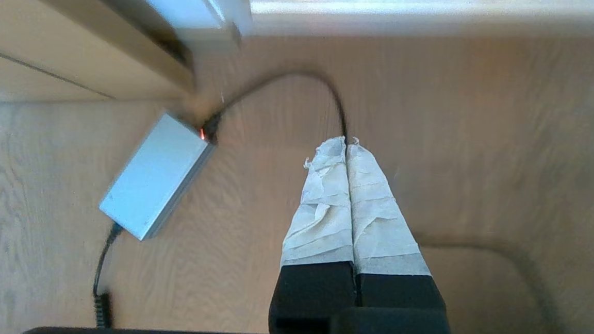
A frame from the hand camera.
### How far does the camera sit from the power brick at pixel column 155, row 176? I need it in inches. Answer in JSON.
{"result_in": 23.7}

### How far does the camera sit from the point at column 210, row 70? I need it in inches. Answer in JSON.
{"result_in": 26.1}

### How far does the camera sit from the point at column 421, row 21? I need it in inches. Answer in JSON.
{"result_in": 23.7}

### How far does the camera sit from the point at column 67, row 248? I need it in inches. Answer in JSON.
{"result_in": 26.9}

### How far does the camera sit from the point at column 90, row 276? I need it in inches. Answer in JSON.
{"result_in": 26.6}

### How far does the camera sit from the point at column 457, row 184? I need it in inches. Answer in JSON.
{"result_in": 24.1}

